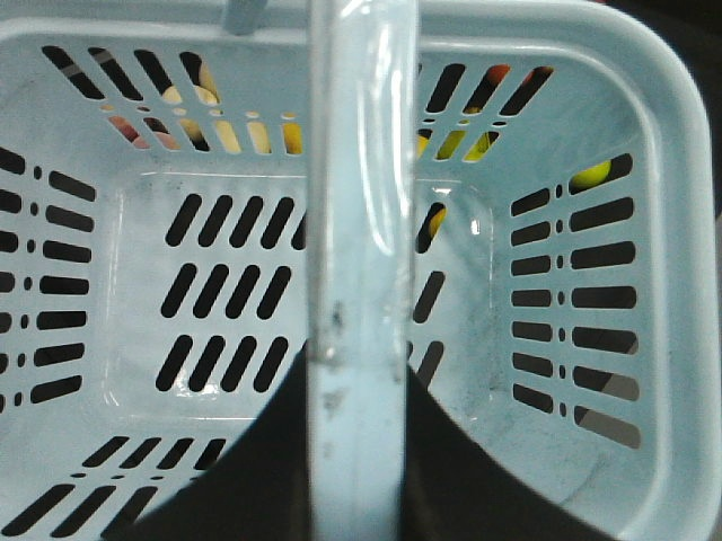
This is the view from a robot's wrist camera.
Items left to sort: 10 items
### depth of the point at column 343, row 227
Reply in plain English.
The estimated depth of the point at column 343, row 227 from the camera is 3.1 in.

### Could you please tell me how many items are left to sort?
There are 10 items left to sort.

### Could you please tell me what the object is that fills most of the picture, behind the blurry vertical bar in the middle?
It is a plastic basket with slotted sides and a slotted base.

### Say which is more distant from the camera: the spot located at column 355, row 169 or the point at column 44, row 353. Reply in plain English.
Checking the spot located at column 355, row 169 against the point at column 44, row 353, the farther from the camera turns out to be the point at column 44, row 353.

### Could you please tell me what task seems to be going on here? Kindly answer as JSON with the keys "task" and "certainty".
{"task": "handling or moving a slotted plastic basket", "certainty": "low"}

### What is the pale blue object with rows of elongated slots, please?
A plastic basket

### the depth at the point at column 592, row 80? Reply in plain English.
From the lens, the point at column 592, row 80 is about 8.1 in away.

### What distance is the point at column 281, row 308 from the camera at? Reply in plain English.
From the lens, the point at column 281, row 308 is about 12.8 in away.

